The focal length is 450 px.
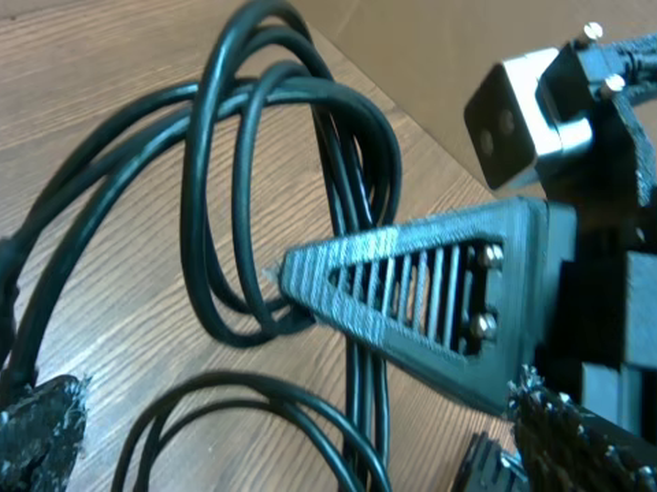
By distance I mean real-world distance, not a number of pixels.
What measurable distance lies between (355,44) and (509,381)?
761 mm

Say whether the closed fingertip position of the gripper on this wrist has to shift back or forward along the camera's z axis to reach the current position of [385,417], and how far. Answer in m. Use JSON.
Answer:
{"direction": "forward", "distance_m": 0.046}

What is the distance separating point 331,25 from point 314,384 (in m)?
0.619

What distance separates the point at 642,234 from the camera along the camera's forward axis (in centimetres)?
11.4

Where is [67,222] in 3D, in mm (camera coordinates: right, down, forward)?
(-259, -24, 427)

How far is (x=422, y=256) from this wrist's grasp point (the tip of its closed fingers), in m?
0.062

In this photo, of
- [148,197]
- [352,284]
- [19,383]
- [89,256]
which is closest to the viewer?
[19,383]

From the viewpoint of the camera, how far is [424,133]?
78.8 cm

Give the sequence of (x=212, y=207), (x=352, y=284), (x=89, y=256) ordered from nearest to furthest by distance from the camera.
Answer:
1. (x=352, y=284)
2. (x=89, y=256)
3. (x=212, y=207)

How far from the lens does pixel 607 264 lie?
11.3 centimetres

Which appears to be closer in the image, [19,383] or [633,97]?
[19,383]

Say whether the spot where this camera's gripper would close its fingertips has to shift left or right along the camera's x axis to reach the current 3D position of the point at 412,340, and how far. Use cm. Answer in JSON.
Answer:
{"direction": "right", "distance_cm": 3.0}

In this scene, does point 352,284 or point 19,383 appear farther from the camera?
point 352,284

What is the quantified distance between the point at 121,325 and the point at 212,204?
0.577 feet

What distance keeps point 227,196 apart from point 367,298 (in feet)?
1.391

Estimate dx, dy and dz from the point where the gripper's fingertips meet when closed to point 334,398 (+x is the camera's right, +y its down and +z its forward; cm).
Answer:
(1.2, 12.7, 37.5)

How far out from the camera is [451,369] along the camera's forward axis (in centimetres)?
12.5

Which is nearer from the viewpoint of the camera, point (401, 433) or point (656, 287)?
point (656, 287)

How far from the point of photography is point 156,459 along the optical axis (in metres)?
0.367

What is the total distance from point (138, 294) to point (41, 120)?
22.6cm

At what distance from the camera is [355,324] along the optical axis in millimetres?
131

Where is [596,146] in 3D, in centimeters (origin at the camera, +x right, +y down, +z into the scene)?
(9.0, -3.4, 15.4)

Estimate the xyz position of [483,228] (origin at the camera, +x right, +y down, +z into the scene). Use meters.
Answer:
(0.045, -0.005, 0.133)

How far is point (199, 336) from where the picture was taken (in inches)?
17.11

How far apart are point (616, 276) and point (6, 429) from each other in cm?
12.9

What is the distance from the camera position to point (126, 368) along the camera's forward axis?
15.34 inches

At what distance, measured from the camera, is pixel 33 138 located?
45.1 centimetres
